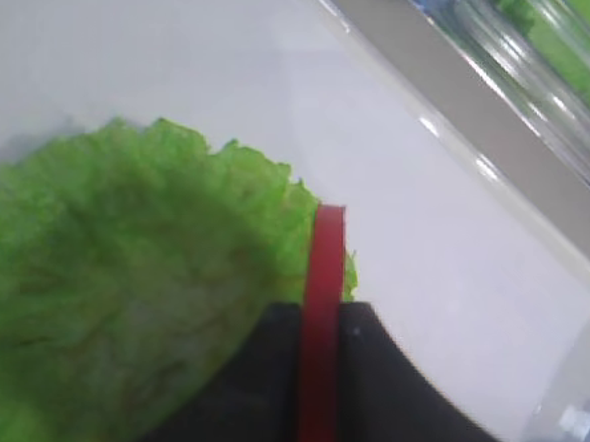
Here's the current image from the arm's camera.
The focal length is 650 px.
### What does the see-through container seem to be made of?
It seems to be made of clear plastic or glass.

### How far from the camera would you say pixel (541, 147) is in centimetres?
Approximately 23.7 cm

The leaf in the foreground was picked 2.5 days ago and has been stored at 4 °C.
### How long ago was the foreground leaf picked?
2.5 days ago

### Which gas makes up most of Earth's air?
Nitrogen

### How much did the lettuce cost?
Can't tell from the photo.

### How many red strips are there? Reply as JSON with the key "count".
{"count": 1}

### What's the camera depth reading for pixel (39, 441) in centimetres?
Approximately 17.6 cm

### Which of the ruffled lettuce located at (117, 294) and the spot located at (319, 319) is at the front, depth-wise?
The spot located at (319, 319)

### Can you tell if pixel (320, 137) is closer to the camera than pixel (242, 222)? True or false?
False

